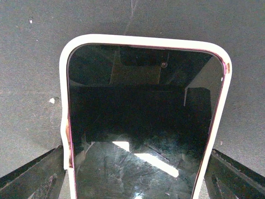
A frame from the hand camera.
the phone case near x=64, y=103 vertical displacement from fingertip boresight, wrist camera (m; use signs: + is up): +0.04
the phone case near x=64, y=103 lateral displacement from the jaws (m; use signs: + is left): +0.03
